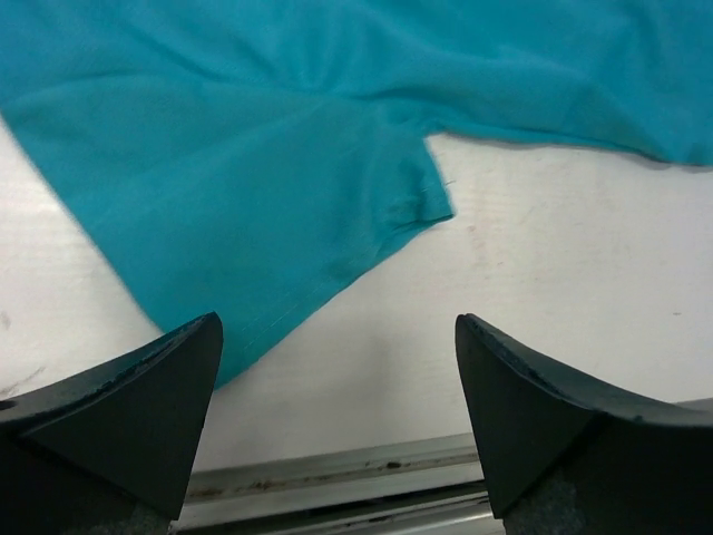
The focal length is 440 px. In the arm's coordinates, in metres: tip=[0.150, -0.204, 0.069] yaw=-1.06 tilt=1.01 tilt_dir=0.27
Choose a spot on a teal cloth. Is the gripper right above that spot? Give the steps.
Teal cloth: pixel (231, 144)
Going straight down, the gripper lands at: (306, 319)
Offset right in the image: about -0.035 m
Offset up in the image: about 0.075 m
Image right, in the arm's axes = (cos(yaw), sin(yaw)) = (cos(-1.06), sin(-1.06)) = (0.489, -0.872)
Image up, in the arm's axes = (-sin(yaw), cos(yaw)) = (0.872, 0.489)
Move = offset right * image right + offset up * image up = -0.035 * (0.489, -0.872) + 0.075 * (0.872, 0.489) = (0.048, 0.067) m
Target = tip + move = (0.150, -0.204) + (0.048, 0.067) = (0.198, -0.137) m
Distance to move = sqrt(0.048^2 + 0.067^2) = 0.082 m
Lined up (within 0.02 m)? 0.082 >= 0.02, so no
